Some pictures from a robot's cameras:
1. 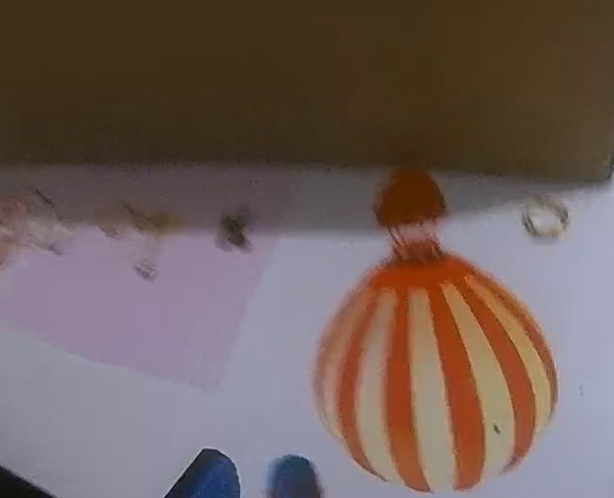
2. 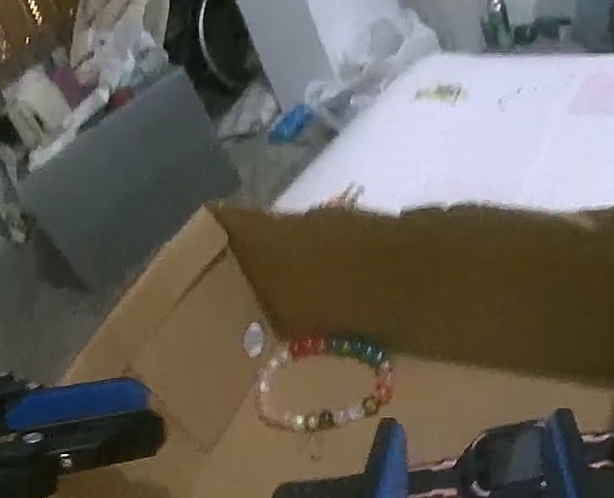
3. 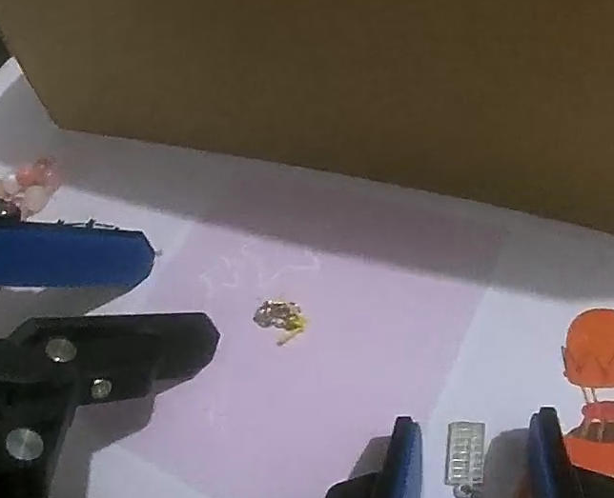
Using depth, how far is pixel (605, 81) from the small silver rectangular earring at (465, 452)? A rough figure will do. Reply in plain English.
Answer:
The distance is about 9 centimetres.
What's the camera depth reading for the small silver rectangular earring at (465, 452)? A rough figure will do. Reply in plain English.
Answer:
I'd say 12 centimetres.
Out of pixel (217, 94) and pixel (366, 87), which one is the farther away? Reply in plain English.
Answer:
The more distant is pixel (217, 94).
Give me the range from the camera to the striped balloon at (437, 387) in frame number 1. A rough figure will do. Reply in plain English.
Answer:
That's 14 centimetres.
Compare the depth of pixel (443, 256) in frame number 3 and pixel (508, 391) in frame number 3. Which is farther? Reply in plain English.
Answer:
Farther: pixel (443, 256) in frame number 3
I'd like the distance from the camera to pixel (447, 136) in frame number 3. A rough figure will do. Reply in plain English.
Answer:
Roughly 14 centimetres from the viewpoint.
